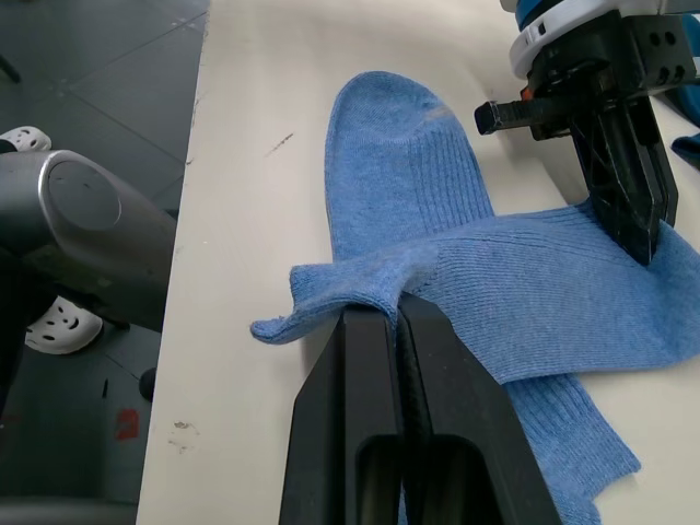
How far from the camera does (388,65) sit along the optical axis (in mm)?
249

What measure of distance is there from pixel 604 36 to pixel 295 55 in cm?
15.3

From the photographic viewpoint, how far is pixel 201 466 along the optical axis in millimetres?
127

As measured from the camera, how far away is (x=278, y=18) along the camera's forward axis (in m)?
0.26

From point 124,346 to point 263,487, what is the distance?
0.78 m

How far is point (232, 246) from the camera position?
0.551ft

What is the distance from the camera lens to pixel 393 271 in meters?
0.10

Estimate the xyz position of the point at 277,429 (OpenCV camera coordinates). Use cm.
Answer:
(-2.3, 5.3, 13.6)

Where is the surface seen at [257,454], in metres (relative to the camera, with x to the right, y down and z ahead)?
(-0.028, 0.059, 0.131)

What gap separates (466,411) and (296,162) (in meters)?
0.16

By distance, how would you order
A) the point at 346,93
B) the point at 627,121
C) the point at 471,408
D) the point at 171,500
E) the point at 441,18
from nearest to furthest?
the point at 471,408
the point at 171,500
the point at 627,121
the point at 346,93
the point at 441,18

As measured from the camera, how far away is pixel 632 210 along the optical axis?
0.18m

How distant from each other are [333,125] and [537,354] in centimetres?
13.5

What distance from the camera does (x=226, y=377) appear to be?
0.464 feet

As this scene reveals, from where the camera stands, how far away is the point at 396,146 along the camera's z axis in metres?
0.20

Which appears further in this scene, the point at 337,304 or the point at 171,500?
the point at 171,500

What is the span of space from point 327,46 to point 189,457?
0.22m

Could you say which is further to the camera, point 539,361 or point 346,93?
point 346,93

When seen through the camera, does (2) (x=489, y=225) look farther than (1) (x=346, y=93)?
No

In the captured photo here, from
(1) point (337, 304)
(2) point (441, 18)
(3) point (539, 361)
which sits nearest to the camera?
(1) point (337, 304)

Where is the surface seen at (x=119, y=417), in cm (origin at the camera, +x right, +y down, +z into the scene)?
(-39.7, 26.8, 73.1)

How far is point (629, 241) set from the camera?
18.9 centimetres

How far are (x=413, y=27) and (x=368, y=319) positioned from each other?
25.8cm
